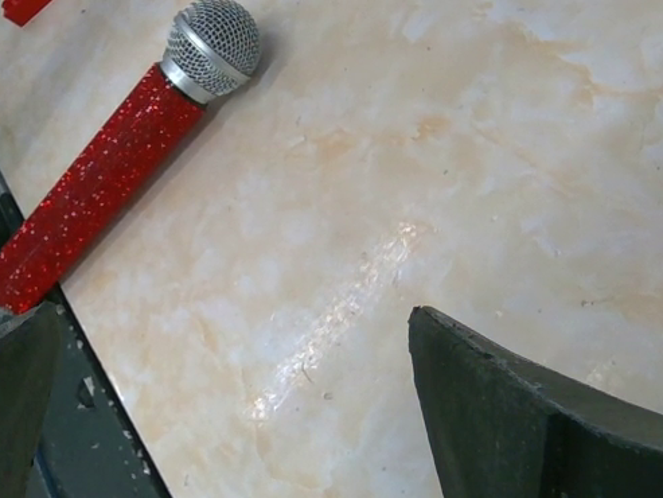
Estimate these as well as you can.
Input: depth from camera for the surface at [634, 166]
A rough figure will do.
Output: approx. 9 inches
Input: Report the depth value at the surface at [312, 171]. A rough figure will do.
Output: approx. 11 inches
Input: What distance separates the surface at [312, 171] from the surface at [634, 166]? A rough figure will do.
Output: approx. 5 inches
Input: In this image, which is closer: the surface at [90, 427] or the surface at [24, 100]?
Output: the surface at [90, 427]
